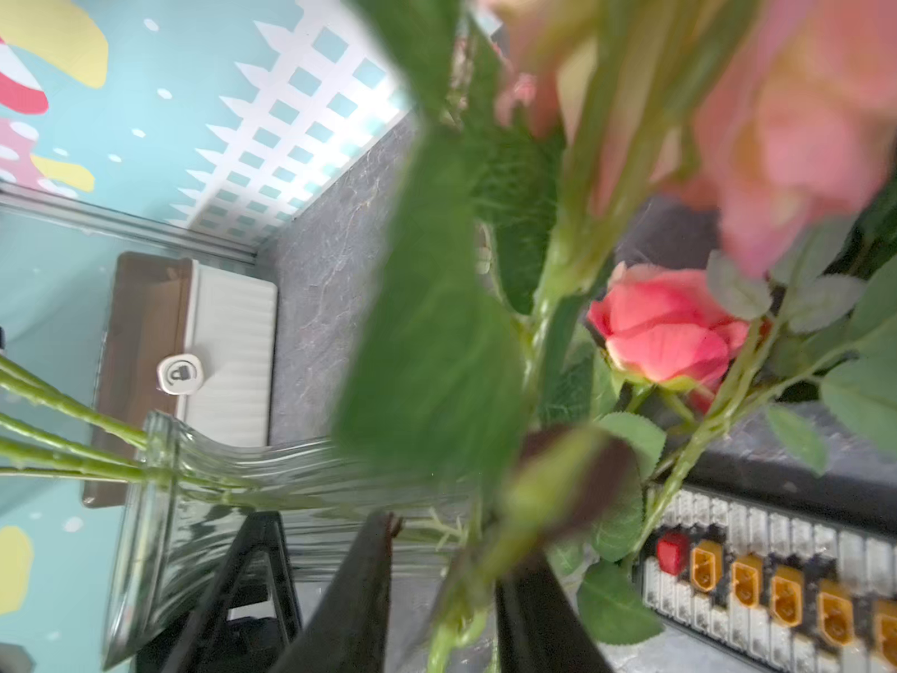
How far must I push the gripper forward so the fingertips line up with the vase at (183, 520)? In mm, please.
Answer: About 47mm, forward only.
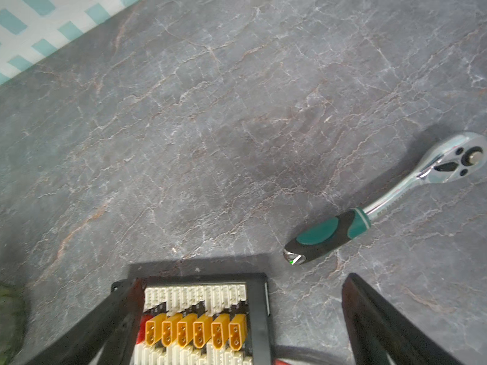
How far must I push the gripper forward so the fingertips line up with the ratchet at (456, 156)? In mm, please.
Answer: About 67mm, forward only.
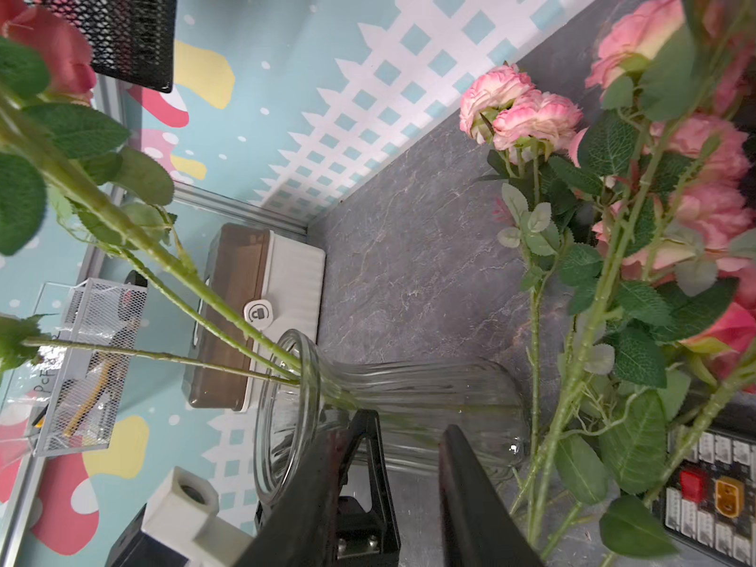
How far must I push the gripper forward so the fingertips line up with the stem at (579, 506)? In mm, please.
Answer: About 71mm, forward only.
